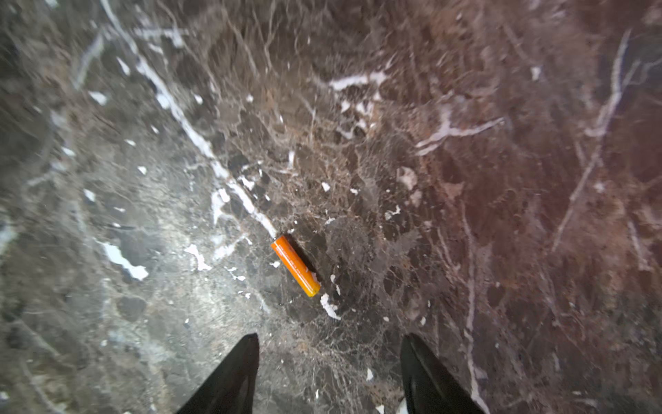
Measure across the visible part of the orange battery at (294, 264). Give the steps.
Real span ≈ 4.4 cm
Edge pixels: (276, 239), (316, 293)
Span in pixels = sqrt((316 - 276)^2 + (293 - 239)^2) = 67 px
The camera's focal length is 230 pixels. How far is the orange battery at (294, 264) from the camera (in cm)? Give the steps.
Distance = focal length * real span / span in pixels = 230 * 4.4 / 67 = 15.1 cm
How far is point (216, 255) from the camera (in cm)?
15.4
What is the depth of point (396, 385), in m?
0.176
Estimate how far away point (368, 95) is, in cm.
15.9
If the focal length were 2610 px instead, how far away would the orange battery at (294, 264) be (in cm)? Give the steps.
Distance = focal length * real span / span in pixels = 2610 * 4.4 / 67 = 171.4 cm
